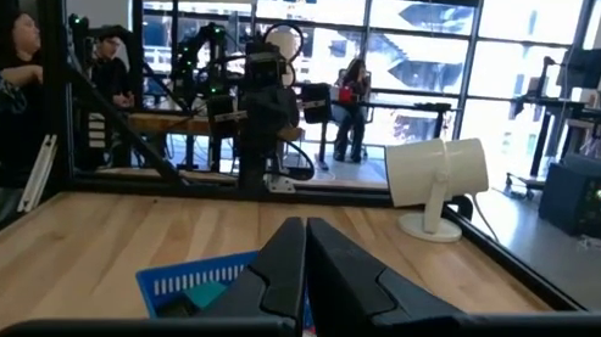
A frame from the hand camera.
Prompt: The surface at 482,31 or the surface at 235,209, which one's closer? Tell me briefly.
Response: The surface at 235,209, it seems.

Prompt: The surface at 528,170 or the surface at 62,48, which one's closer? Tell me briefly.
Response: The surface at 62,48, it seems.

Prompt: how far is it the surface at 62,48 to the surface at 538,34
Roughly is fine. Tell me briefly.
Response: That's roughly 4.7 m.

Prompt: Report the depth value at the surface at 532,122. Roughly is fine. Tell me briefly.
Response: Looks like 3.9 m.

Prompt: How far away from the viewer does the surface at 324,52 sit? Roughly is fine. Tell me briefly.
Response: 4.2 m, roughly.

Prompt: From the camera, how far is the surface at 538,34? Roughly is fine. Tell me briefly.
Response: Somewhere near 4.2 m.

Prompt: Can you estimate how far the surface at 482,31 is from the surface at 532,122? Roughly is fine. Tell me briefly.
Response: Best guess: 1.1 m.

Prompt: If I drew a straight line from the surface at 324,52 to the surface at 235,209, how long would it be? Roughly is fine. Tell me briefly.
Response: Around 3.7 m, point to point.

